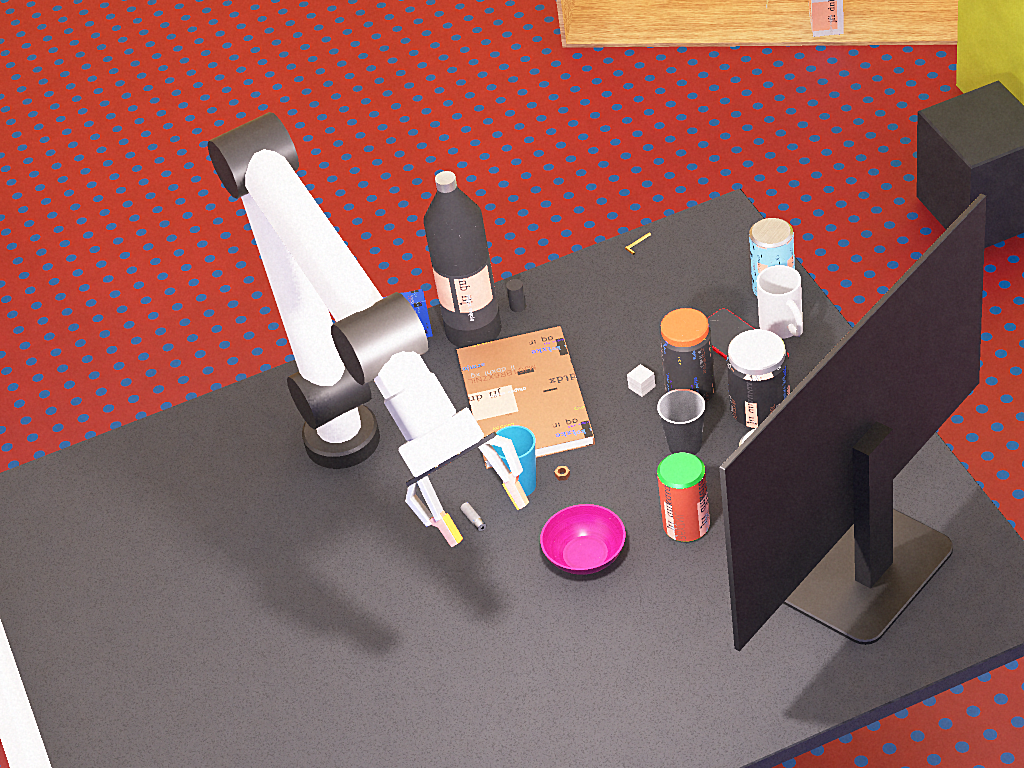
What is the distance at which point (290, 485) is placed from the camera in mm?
3368

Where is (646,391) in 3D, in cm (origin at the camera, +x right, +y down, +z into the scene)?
(20.1, 1.1, 340.8)

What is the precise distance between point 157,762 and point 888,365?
110.0cm

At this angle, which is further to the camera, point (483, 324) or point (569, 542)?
point (483, 324)

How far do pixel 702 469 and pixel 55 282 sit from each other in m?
2.07

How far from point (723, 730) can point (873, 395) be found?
480mm

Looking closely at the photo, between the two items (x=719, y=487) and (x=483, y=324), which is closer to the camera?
(x=719, y=487)

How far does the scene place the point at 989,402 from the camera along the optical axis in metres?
4.23

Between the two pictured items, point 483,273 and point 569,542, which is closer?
point 569,542

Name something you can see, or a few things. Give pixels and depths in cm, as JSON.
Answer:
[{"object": "jar", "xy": [687, 352], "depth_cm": 328.9}, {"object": "bottle", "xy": [461, 265], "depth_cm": 339.6}]

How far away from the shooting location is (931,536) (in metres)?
3.14

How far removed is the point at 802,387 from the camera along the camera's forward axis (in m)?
2.73

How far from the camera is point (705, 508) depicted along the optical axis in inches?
124.85

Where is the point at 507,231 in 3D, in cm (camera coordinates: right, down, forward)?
(-0.9, -31.5, 471.7)

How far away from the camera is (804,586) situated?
311.0cm

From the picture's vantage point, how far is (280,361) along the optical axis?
14.866 feet

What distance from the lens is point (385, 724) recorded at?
3047 mm

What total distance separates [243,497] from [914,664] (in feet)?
3.32
